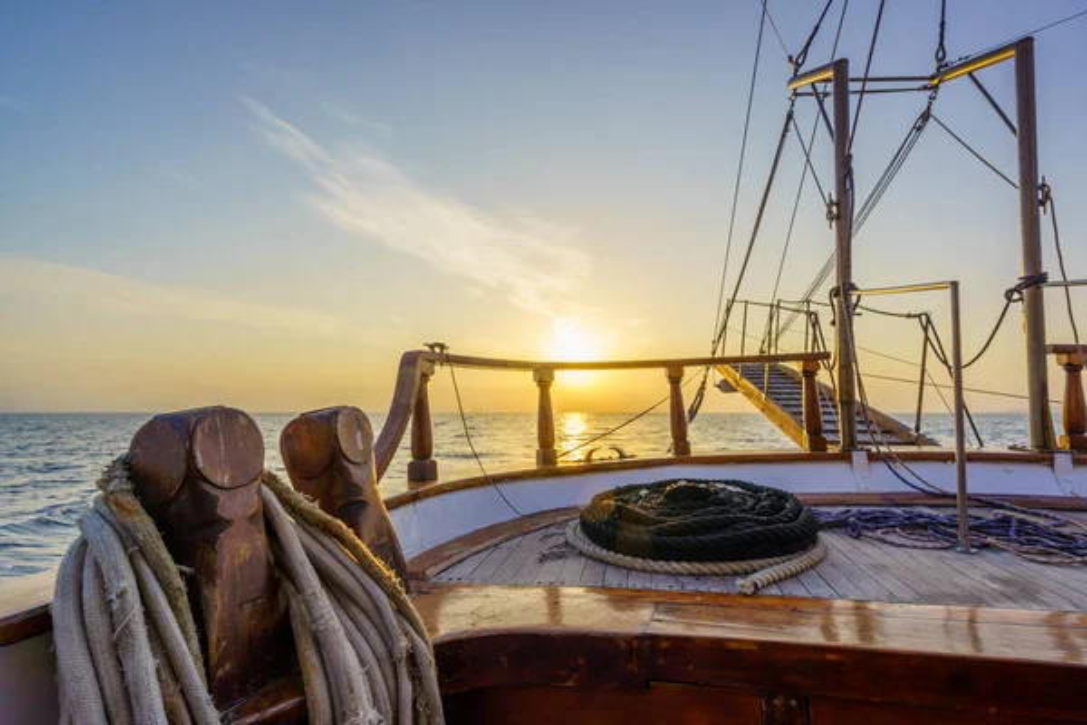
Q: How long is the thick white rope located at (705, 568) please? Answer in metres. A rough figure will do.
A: 0.8 m
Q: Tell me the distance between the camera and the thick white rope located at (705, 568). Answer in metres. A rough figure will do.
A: 2.4 m
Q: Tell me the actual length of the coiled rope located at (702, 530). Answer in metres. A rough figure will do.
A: 0.9 m
